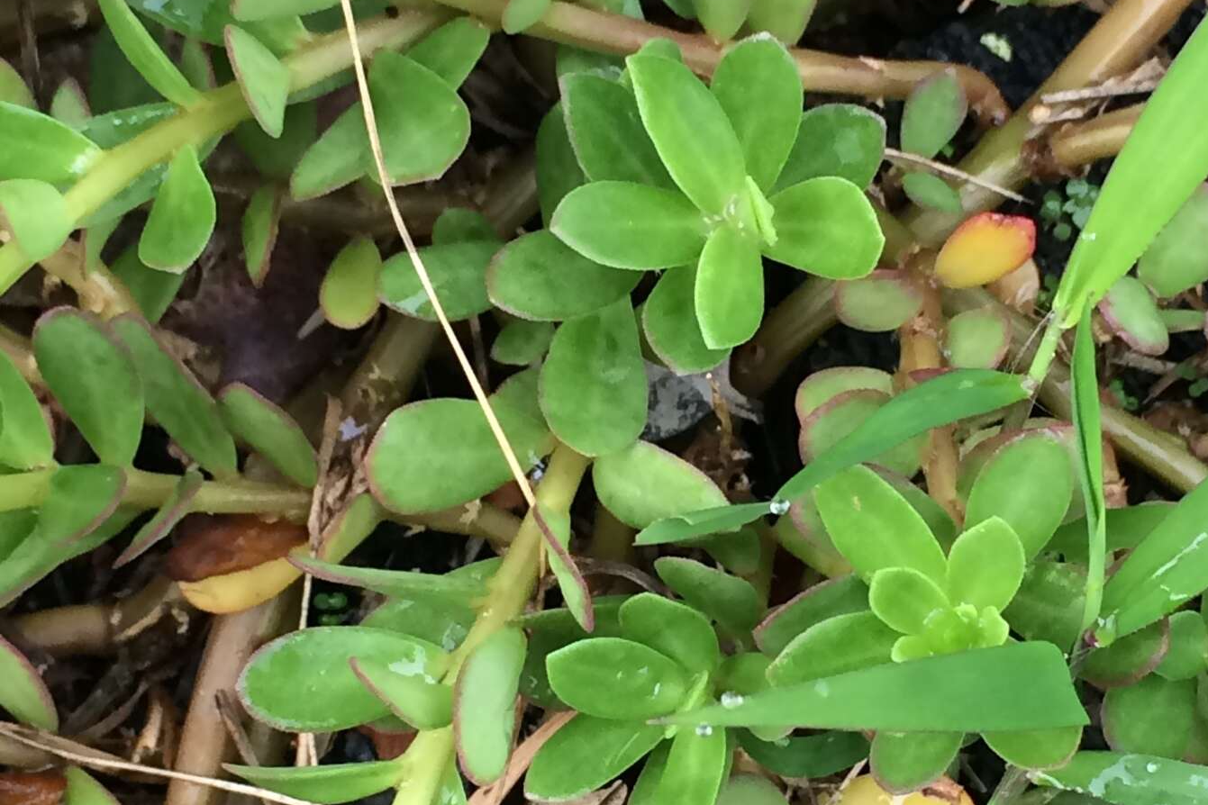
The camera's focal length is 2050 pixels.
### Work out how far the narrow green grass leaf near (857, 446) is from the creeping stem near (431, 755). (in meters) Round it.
It's about 0.06 m.

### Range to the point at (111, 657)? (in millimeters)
312 mm from the camera.

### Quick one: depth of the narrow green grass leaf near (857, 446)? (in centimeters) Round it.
24 cm from the camera.

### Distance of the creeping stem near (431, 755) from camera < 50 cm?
yes

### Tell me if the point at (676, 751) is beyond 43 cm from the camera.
no

